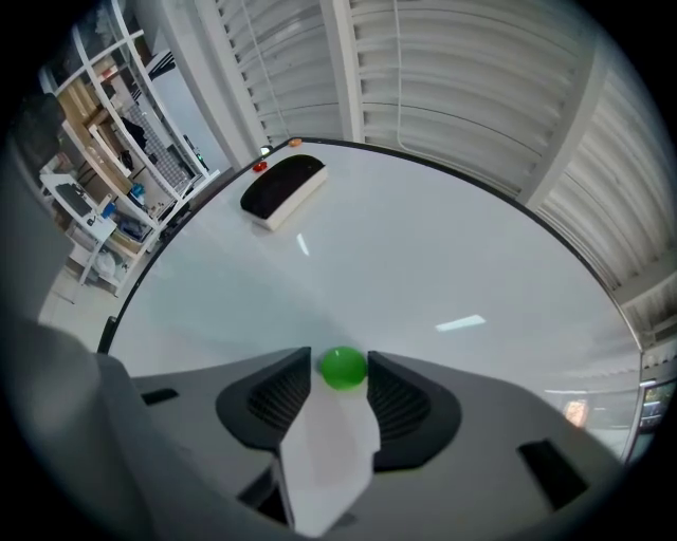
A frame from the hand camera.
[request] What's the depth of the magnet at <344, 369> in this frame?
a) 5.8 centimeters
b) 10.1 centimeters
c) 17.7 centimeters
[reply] b
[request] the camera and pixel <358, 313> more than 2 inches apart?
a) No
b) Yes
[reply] b
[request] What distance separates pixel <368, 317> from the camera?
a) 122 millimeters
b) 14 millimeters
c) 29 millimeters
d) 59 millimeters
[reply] a
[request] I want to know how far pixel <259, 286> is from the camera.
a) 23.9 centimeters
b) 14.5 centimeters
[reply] b
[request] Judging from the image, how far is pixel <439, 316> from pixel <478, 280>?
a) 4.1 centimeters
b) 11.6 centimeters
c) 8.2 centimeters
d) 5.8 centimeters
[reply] d
